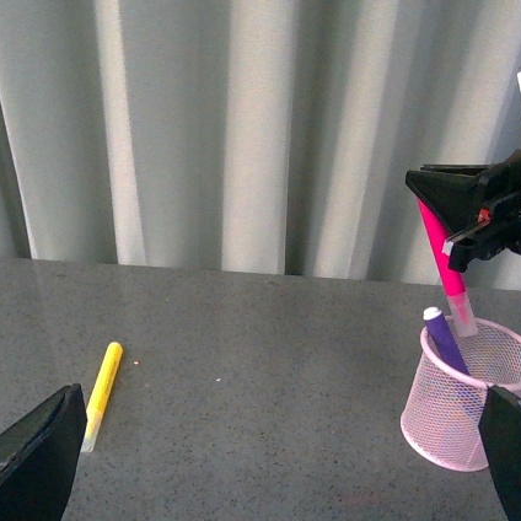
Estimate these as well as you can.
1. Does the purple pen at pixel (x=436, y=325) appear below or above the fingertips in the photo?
In the photo, the purple pen at pixel (x=436, y=325) is above the fingertips.
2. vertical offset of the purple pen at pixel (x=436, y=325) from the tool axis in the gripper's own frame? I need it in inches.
Shift 5.4 inches down.
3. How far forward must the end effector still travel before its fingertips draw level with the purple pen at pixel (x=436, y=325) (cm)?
I'd say 24.3 centimetres.
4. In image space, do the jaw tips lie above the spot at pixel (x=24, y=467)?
Yes.
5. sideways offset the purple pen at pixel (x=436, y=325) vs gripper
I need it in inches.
Best guess: 5.9 inches to the right.
